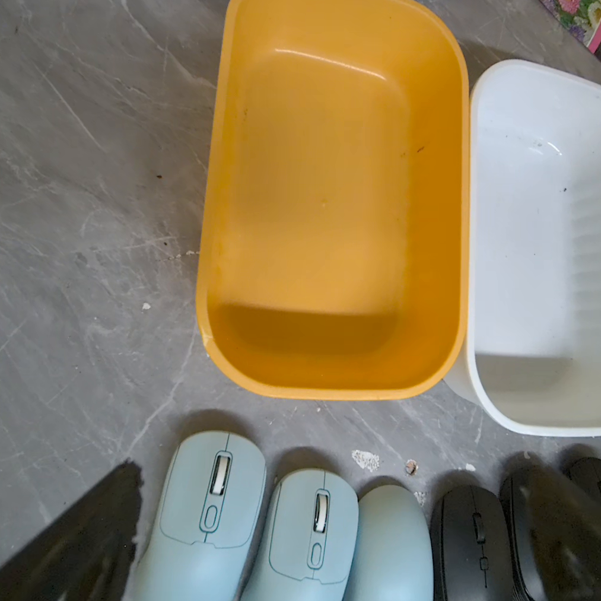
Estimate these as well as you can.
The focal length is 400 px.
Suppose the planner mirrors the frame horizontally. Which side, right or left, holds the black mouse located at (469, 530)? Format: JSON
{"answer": "left"}
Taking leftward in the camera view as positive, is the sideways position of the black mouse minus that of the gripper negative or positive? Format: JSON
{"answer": "negative"}
